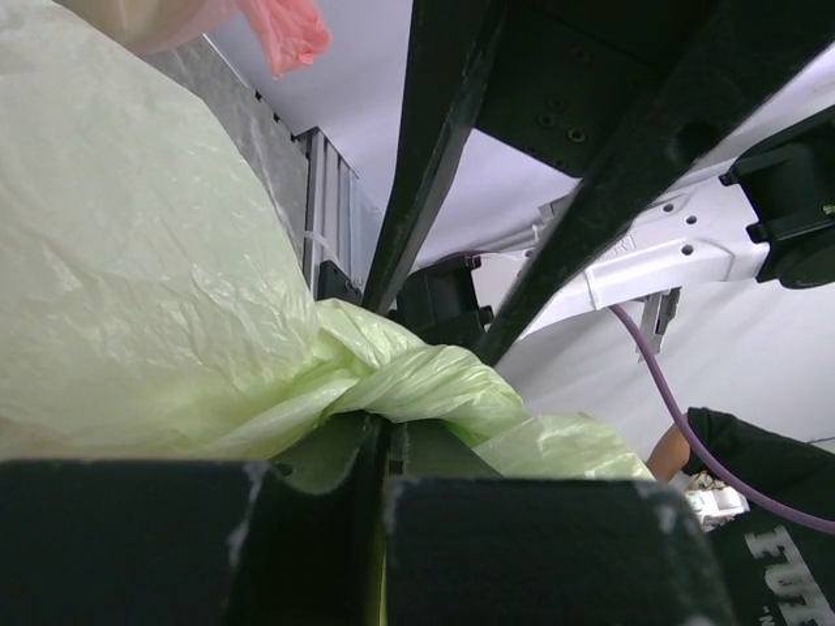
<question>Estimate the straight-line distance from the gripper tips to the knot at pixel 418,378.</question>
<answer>48 millimeters</answer>
